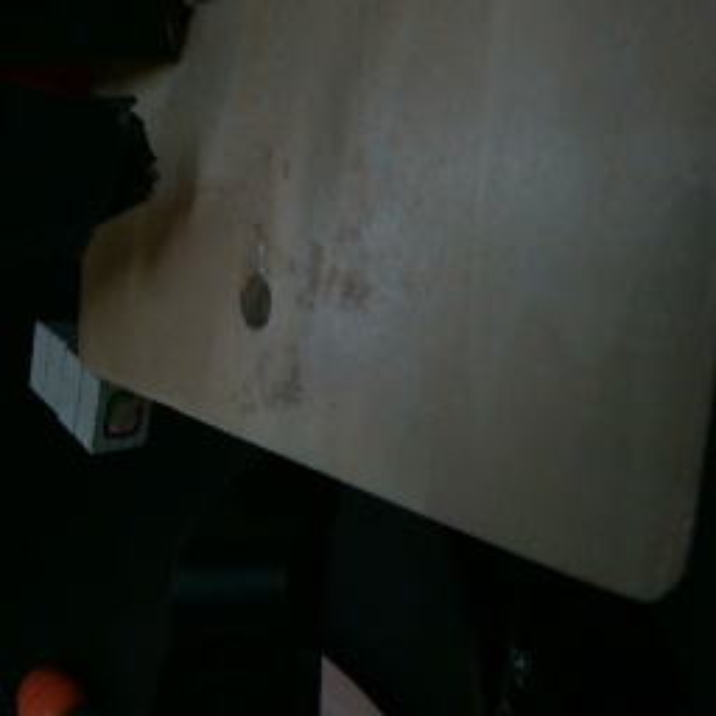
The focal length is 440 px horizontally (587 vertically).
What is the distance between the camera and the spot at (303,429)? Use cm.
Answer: 9.0 cm
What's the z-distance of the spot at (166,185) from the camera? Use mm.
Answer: 112 mm
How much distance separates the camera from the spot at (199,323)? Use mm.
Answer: 107 mm
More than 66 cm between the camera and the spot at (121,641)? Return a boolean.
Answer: false
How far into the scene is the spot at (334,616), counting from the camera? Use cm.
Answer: 22.4 cm
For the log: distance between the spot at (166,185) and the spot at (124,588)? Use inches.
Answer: 11.9 in
